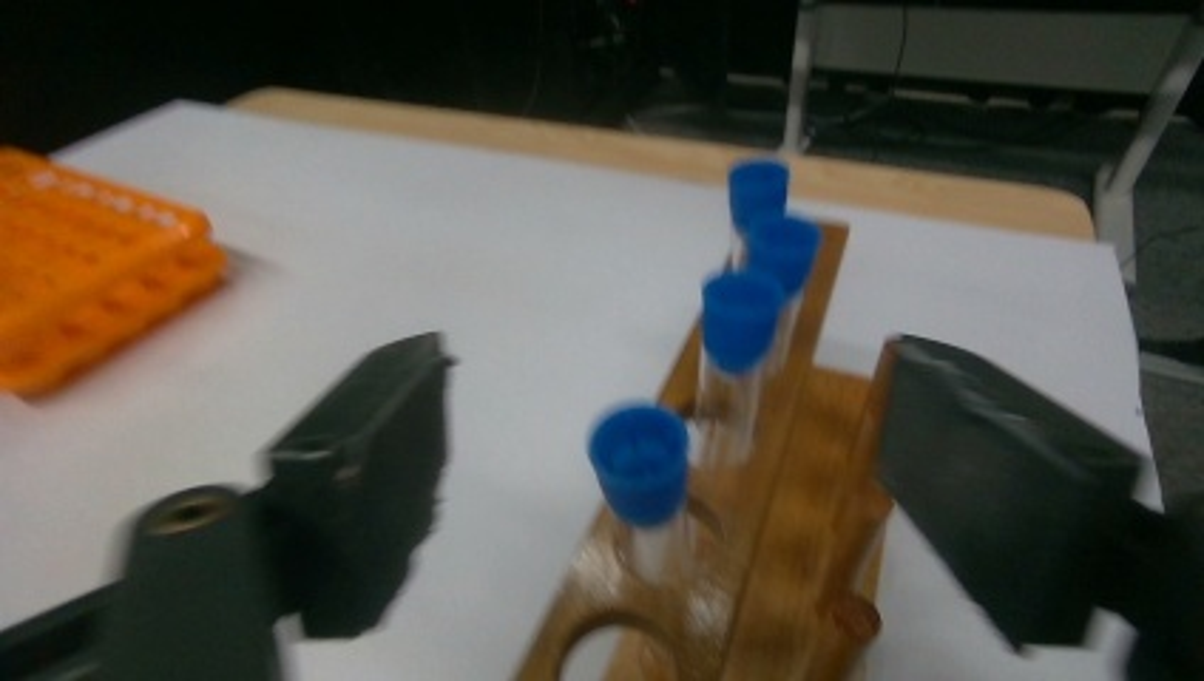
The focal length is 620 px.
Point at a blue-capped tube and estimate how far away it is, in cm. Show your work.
Location: (742, 293)
Edge pixels: (700, 367), (762, 372)
Apparent size = sqrt((762 - 700)**2 + (372 - 367)**2) = 62 px
True size ~ 1.3 cm
Depth = focal length * true size / apparent size = 620 * 1.3 / 62 = 13.0 cm
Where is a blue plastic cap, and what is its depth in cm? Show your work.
Location: (785, 236)
Edge pixels: (748, 241), (813, 263)
Apparent size = sqrt((813 - 748)**2 + (263 - 241)**2) = 69 px
True size ~ 1.5 cm
Depth = focal length * true size / apparent size = 620 * 1.5 / 69 = 13.5 cm
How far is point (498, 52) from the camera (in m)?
1.54
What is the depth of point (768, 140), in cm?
180.4
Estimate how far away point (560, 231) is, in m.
0.39
